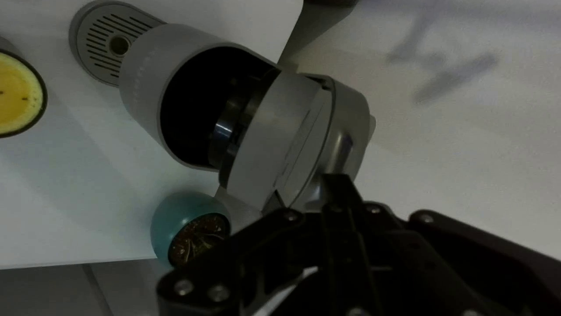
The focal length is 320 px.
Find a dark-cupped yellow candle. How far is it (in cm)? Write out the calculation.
Location: (22, 95)
Opposite edges: (22, 62), (22, 131)
Size in the image = 131 - 62 = 69 px
Real size ~ 7.2 cm
Depth = focal length * real size / size in the image = 320 * 7.2 / 69 = 33.4 cm
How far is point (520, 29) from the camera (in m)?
0.608
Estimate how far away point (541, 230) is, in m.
0.563
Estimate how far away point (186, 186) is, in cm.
64.1
